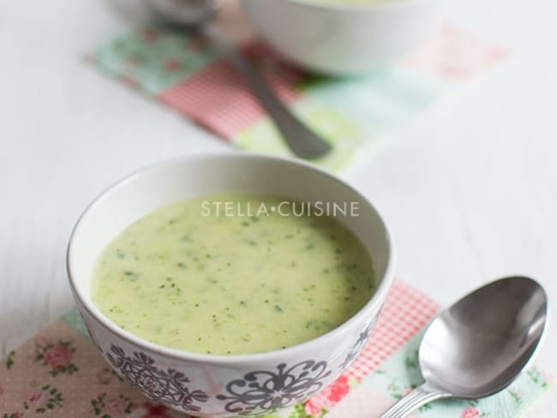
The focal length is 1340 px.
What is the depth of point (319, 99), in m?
0.853
